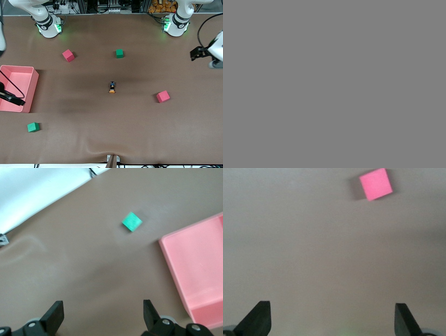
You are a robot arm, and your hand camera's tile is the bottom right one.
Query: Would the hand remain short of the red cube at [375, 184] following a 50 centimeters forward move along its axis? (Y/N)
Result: N
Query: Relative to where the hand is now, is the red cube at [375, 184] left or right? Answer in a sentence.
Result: The red cube at [375, 184] is positioned to the gripper's right.
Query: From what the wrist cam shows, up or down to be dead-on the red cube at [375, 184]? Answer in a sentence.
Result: To point straight at the red cube at [375, 184], the robot's hand shifts in its camera picture up.
